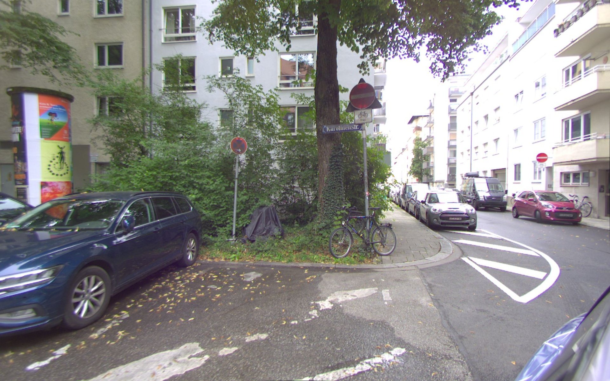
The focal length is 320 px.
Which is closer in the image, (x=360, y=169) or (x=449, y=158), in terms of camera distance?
(x=360, y=169)

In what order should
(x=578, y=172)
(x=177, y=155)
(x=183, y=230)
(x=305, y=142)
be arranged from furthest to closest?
(x=578, y=172) > (x=305, y=142) > (x=177, y=155) > (x=183, y=230)

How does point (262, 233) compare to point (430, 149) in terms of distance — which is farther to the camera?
point (430, 149)

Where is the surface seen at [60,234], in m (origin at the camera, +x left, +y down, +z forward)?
(2.80, 0.53, 3.68)

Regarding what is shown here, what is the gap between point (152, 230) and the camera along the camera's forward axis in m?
4.79

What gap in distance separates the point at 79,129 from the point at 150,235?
16915 millimetres

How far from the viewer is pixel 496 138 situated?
1200 inches

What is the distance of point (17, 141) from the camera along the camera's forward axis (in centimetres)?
866

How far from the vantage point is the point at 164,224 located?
17.1ft

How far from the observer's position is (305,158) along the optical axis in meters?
10.4

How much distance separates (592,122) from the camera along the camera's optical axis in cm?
1672

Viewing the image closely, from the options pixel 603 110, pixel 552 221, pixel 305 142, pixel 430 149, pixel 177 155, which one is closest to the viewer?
pixel 177 155

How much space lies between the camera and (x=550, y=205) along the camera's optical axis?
1406cm

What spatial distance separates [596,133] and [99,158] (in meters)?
24.6

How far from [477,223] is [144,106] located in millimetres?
13402

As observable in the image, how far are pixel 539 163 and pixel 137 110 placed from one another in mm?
25604

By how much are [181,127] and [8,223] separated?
6.65m

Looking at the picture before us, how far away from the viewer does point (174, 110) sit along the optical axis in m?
10.6

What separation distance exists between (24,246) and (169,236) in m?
2.26

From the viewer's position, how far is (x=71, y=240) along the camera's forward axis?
3460 mm

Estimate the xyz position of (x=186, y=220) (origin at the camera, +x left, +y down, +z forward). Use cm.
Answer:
(219, 63, 605)

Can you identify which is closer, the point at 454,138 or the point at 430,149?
the point at 454,138

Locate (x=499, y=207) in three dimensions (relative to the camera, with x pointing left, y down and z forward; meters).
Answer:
(-14.83, 1.48, 23.54)
